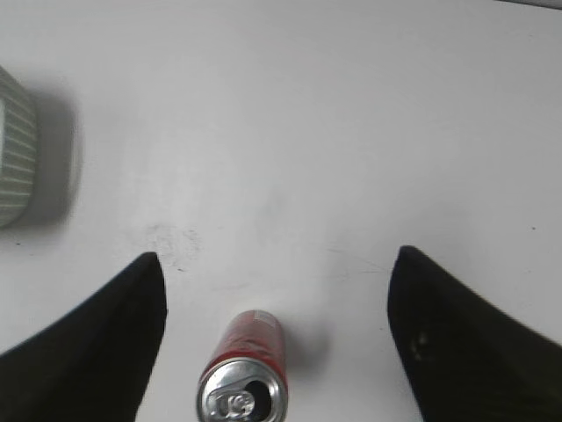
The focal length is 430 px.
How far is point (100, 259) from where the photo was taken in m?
0.404

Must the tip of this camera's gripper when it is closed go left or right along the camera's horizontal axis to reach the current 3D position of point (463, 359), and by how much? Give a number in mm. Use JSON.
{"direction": "right", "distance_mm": 34}

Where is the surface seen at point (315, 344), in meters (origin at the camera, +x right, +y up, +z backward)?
(0.030, -0.137, -0.397)

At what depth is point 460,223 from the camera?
1.327ft

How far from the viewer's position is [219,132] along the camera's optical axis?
16.19 inches

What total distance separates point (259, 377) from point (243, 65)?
0.283 meters

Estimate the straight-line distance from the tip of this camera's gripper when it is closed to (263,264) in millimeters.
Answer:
285

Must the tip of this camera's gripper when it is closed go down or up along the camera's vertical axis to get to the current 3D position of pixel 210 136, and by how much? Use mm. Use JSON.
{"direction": "up", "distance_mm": 81}

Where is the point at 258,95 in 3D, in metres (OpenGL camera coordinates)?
(-0.023, 0.096, -0.414)

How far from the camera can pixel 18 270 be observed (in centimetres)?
40.4

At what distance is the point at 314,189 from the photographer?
0.408 m

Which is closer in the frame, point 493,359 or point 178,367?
point 493,359

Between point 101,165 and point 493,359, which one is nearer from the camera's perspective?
point 493,359

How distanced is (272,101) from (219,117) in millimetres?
53

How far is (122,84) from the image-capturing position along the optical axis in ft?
1.359

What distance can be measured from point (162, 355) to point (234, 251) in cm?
11.4

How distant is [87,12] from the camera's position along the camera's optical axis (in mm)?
419

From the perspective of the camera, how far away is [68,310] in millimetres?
402

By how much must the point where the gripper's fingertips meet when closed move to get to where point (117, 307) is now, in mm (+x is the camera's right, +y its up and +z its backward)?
(-33, 2, 32)

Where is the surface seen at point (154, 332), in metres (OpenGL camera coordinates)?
(-0.033, -0.035, -0.110)

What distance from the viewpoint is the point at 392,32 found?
1.371 feet

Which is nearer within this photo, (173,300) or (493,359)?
(493,359)

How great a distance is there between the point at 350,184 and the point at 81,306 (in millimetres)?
336

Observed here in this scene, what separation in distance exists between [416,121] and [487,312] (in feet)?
1.148

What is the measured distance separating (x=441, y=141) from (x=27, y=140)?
14.73 inches
